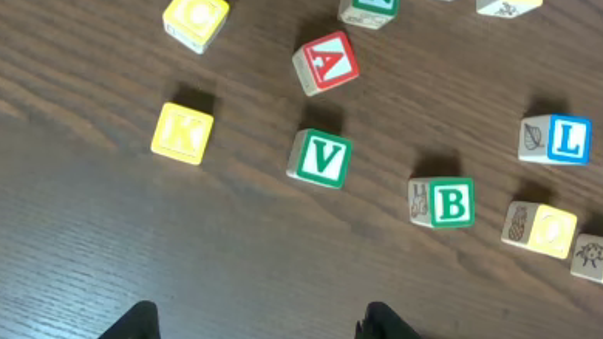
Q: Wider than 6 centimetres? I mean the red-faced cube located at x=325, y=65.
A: no
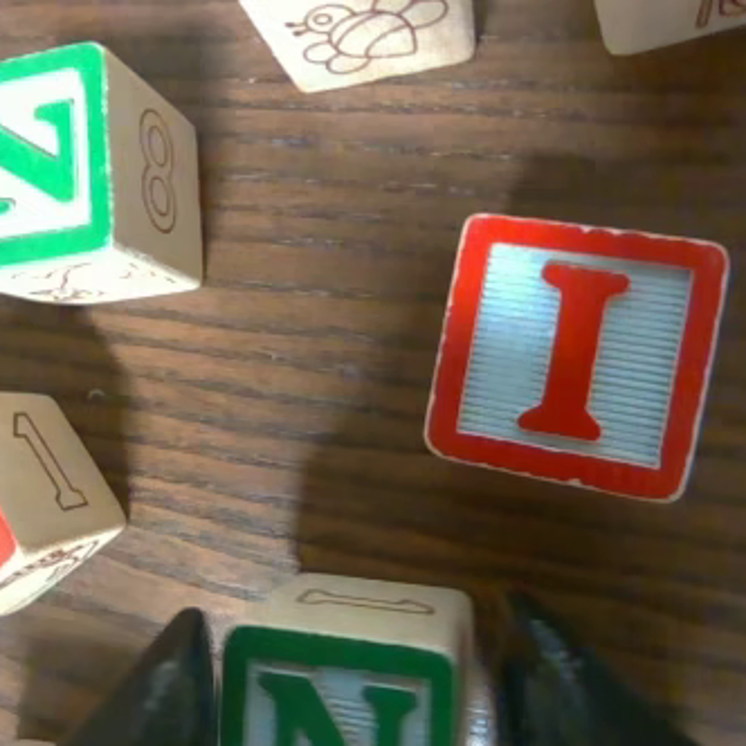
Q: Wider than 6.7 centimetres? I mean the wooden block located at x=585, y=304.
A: no
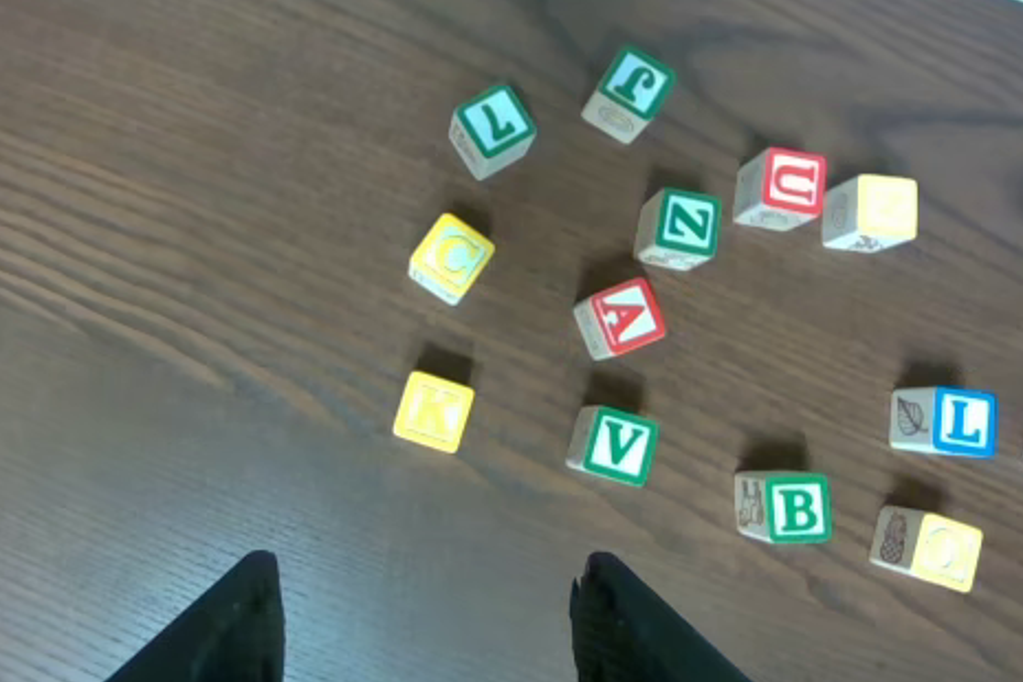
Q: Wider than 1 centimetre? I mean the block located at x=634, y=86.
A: yes
